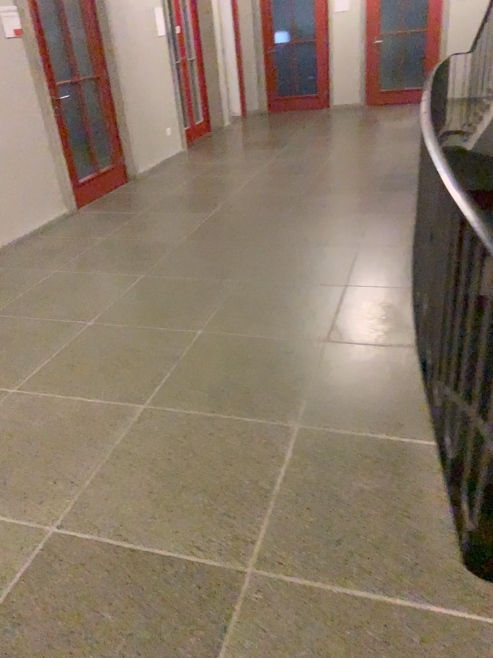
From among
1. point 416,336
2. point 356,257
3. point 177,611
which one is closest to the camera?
point 177,611

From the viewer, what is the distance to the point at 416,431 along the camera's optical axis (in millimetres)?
2084

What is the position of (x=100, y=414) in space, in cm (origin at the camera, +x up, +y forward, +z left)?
(-40, 238, 63)

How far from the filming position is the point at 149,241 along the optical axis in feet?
14.1

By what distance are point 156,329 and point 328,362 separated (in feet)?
3.30

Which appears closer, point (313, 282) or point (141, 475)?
point (141, 475)

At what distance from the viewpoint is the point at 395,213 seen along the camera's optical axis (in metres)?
4.40

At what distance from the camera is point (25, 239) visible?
459cm

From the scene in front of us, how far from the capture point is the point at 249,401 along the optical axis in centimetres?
237

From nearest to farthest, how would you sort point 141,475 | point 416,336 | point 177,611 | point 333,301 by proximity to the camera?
point 177,611 < point 141,475 < point 416,336 < point 333,301

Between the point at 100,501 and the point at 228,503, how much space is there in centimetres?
46

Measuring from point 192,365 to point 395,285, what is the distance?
1.34 m

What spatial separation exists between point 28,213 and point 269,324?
2.67 m

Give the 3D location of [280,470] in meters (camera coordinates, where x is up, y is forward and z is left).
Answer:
(-0.54, 1.97, -0.12)

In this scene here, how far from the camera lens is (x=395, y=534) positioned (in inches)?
66.1

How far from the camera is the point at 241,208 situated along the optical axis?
15.8ft

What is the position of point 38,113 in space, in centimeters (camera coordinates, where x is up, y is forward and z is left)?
(173, 452, 171)

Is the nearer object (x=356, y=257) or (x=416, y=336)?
(x=416, y=336)

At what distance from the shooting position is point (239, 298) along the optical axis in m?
3.27

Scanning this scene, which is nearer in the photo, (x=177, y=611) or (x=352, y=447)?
(x=177, y=611)

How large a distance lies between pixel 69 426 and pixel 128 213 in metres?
3.05

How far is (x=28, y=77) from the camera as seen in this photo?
14.4 feet

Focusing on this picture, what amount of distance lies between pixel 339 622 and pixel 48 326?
234 centimetres
